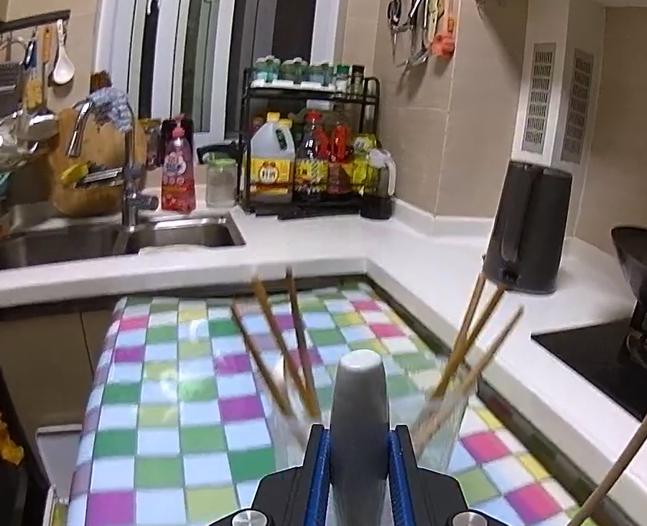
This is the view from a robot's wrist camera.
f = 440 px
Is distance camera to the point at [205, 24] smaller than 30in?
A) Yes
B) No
B
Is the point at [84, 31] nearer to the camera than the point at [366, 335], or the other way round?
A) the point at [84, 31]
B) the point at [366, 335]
B
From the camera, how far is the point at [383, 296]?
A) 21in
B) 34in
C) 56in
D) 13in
B
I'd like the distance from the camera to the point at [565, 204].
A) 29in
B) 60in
A
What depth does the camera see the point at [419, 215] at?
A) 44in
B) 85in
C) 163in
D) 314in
A
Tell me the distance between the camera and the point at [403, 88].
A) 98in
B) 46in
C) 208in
B
